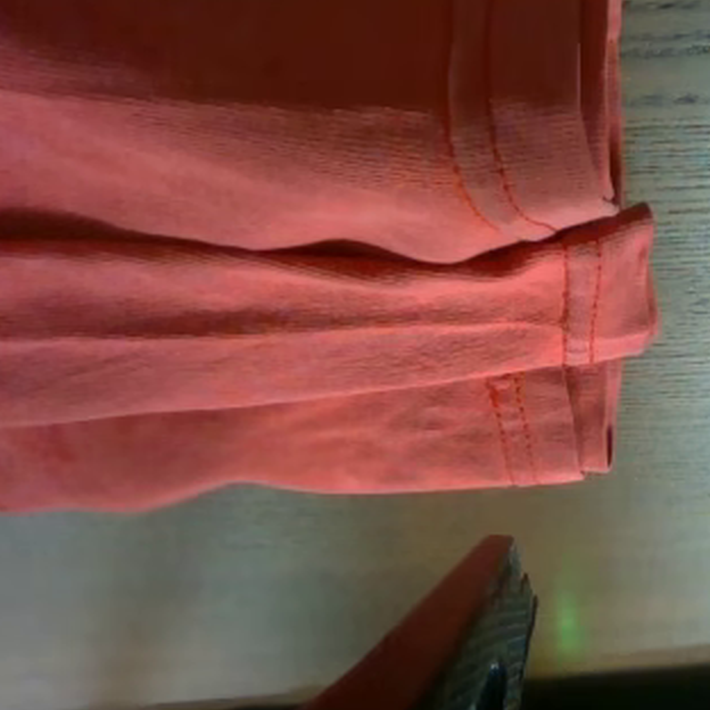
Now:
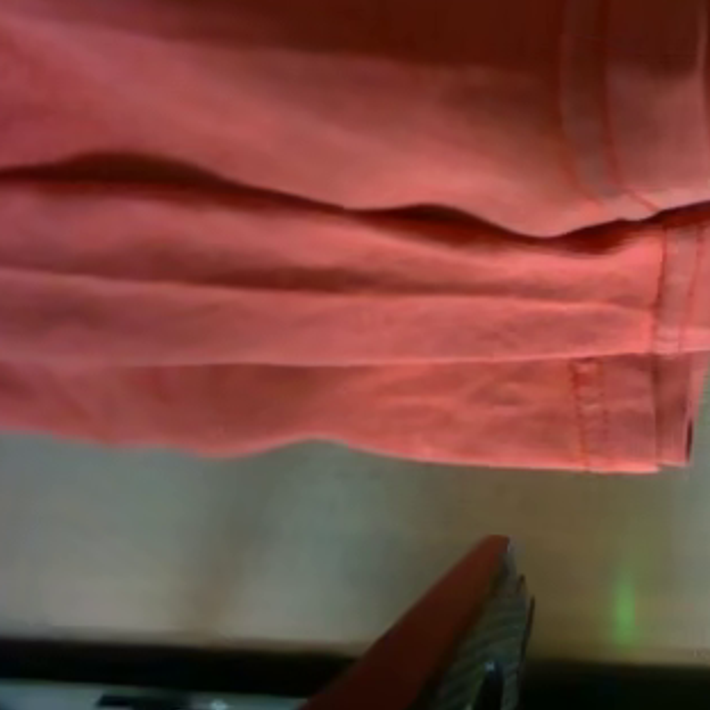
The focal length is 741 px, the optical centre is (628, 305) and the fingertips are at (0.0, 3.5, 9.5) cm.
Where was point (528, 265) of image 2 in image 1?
[437, 291]
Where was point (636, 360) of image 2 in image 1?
[551, 374]
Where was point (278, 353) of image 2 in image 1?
[190, 400]
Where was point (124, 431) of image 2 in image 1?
[20, 497]
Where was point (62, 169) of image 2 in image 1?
out of view
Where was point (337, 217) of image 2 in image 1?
[242, 259]
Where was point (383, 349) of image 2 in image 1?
[299, 385]
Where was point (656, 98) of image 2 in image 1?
[541, 126]
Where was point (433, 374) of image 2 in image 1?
[352, 405]
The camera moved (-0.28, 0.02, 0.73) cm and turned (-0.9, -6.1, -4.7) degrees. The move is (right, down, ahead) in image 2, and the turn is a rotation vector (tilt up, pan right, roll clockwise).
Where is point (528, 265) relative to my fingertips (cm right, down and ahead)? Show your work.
Match in image 1: (437, 291)
Lens distortion: small
With the camera's turn undone = (437, 291) rotated by (0.9, 6.1, 4.7) degrees = (521, 268)
Parallax in x = 521 - 528 = -7 px, too small to triangulate
Estimated depth ≈ 14.4 cm
Right of the camera = (x - centre x) * depth / focal length = (528 - 628) * 14.4 / 741 = -1.9 cm
Down from the camera = (y - centre y) * depth / focal length = (265 - 305) * 14.4 / 741 = -0.8 cm
From the fingertips = (right, down, depth) - fingertips = (-1.9, -0.8, 14.4) - (0.0, 3.5, 9.5) = (-1.9, -4.3, 4.9) cm
Is that point where the fingertips would close? no
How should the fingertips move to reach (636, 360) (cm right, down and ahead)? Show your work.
Match in image 1: (551, 374)
Lens distortion: small, but the point shifts too little to triangulate reliably
Estimated depth ≈ 17.0 cm
Right of the camera = (x - centre x) * depth / focal length = (636 - 628) * 17.0 / 741 = 0.2 cm
Down from the camera = (y - centre y) * depth / focal length = (360 - 305) * 17.0 / 741 = 1.3 cm
From the fingertips = (right, down, depth) - fingertips = (0.2, 1.3, 17.0) - (0.0, 3.5, 9.5) = (0.2, -2.2, 7.5) cm
Is that point where the fingertips would close? no
